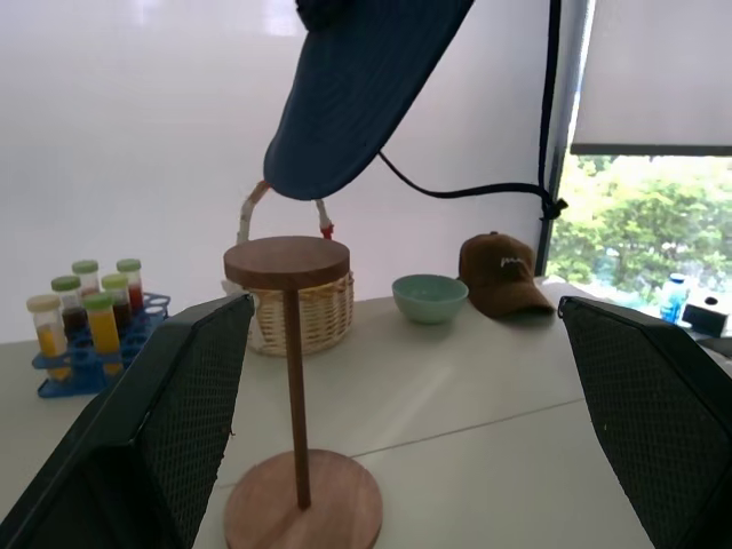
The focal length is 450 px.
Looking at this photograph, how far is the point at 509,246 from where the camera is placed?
0.812m

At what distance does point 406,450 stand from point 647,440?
42.1cm

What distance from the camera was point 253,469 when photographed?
42.1cm

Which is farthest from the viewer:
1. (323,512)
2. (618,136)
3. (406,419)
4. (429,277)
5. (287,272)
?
(618,136)

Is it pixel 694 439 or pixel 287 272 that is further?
pixel 287 272

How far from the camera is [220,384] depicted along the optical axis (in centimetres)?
8.3

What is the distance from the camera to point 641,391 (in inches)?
2.95

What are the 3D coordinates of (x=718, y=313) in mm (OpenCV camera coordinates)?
(1007, 104, 1252)

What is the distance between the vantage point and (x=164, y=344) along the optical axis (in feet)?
0.234

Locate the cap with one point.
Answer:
(363, 92)

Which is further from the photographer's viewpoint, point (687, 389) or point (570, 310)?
point (570, 310)

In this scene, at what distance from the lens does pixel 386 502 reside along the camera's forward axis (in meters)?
0.402

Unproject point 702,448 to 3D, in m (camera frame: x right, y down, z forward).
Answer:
(0.048, 0.024, 0.062)

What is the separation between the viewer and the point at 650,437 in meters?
0.073

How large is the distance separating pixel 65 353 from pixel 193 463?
58.9 centimetres

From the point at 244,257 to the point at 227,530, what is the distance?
22.9cm

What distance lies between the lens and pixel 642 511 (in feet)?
0.247

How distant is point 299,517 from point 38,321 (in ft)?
1.303
